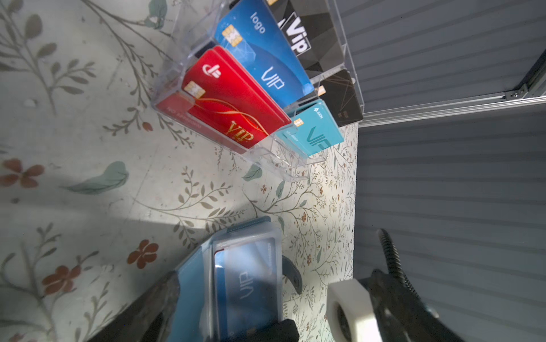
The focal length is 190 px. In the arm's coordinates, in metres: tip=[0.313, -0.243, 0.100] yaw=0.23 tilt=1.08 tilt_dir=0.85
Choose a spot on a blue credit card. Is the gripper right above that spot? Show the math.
Blue credit card: pixel (245, 264)
Where the gripper would land: (173, 251)
Offset right in the image ~ 0.046 m
Offset up in the image ~ -0.017 m
Image right, in the arm's axes = (cos(yaw), sin(yaw)) = (cos(0.23), sin(0.23)) = (0.974, 0.228)
Image up, in the arm's axes = (-sin(yaw), cos(yaw)) = (-0.228, 0.974)
Move = offset right * image right + offset up * image up = 0.046 * (0.974, 0.228) + (-0.017) * (-0.228, 0.974) = (0.049, -0.006) m
Target = tip + move = (0.313, -0.243) + (0.049, -0.006) = (0.362, -0.249) m
Distance to move = sqrt(0.049**2 + (-0.006)**2) = 0.049 m
Lined up (within 0.02 m)? 0.049 >= 0.02, so no
